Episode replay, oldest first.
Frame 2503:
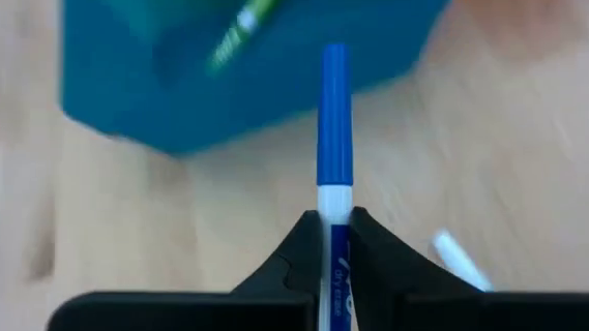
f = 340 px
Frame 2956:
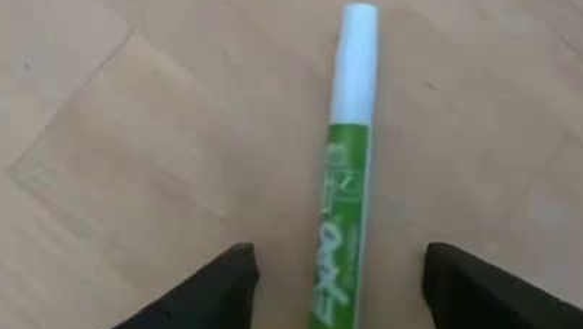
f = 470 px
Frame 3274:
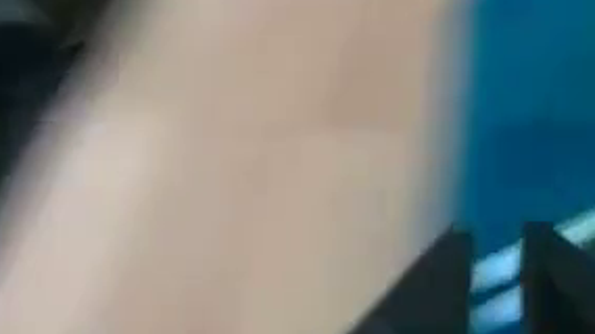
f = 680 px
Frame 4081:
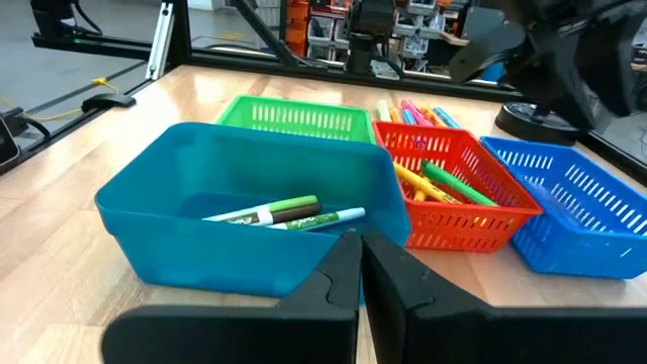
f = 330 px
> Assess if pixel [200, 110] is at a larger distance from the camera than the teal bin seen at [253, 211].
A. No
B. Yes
B
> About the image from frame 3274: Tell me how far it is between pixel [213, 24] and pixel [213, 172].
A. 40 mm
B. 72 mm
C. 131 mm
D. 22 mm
B
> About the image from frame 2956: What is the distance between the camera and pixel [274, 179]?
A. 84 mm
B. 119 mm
A
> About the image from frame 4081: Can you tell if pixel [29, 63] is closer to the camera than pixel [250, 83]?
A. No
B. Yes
A
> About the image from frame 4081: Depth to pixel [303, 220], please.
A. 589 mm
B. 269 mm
B
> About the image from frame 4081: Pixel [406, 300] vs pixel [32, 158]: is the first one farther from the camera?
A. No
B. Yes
A
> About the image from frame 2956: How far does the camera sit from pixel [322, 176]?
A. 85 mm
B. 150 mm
A
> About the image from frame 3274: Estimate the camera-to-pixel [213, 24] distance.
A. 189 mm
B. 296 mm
B
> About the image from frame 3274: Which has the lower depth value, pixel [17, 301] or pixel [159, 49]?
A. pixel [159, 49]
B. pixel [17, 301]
B
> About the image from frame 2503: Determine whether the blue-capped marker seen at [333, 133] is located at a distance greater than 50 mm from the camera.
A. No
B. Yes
B
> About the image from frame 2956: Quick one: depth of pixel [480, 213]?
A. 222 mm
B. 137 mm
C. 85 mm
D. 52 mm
C
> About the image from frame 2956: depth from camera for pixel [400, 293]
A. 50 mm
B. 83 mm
B
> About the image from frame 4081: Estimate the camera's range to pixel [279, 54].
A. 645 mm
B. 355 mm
A
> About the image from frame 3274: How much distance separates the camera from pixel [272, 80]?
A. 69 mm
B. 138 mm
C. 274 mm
C
